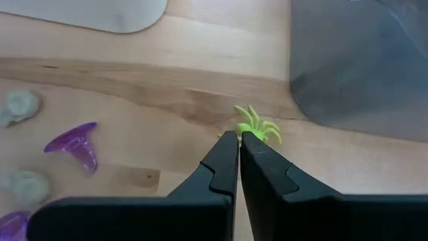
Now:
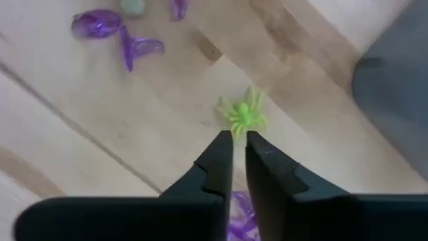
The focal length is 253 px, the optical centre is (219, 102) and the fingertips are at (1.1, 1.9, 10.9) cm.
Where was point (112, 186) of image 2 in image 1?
out of view
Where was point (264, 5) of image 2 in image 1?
[168, 100]
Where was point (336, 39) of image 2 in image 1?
[257, 83]
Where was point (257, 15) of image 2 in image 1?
[168, 112]
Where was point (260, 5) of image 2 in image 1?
[164, 102]
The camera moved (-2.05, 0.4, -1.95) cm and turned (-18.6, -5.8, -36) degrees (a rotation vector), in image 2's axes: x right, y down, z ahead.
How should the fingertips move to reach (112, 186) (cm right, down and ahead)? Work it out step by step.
In image 1: out of view, so can't triangulate
Depth by eye: about 14.7 cm
Right of the camera = (x - centre x) * depth / focal length = (112 - 219) * 14.7 / 253 = -6.2 cm
Down from the camera = (y - centre y) * depth / focal length = (186 - 102) * 14.7 / 253 = 4.9 cm
Offset = (right, down, depth) - fingertips = (-6.2, 4.9, 14.7) - (1.1, 1.9, 10.9) = (-7.3, 3.0, 3.8) cm
If I closed now, would that point be between the fingertips? no
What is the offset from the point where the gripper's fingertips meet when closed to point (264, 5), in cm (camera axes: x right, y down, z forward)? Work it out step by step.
In image 1: (168, 100)
Lens distortion: small
Without the rotation = (168, 100) rotated by (18.6, 5.8, 36) degrees = (228, -4)
Parallax in x = 228 - 264 = -36 px
Pixels from centre = 228 - 219 = 9 px
Depth = (focal length * move right - pixels from centre * move ahead) / parallax = (253 * (-2.05) - 9 * (-1.95)) / (-36) = (-518.65 - (-17.55)) / (-36) = -501.1 / (-36) = 13.9 cm
Right of the camera = (x - centre x) * depth / focal length = (264 - 219) * 13.9 / 253 = 2.5 cm
Down from the camera = (y - centre y) * depth / focal length = (5 - 102) * 13.9 / 253 = -5.3 cm
Offset = (right, down, depth) - fingertips = (2.5, -5.3, 13.9) - (1.1, 1.9, 10.9) = (1.4, -7.2, 3.0) cm
If I closed now, would that point be between the fingertips? no
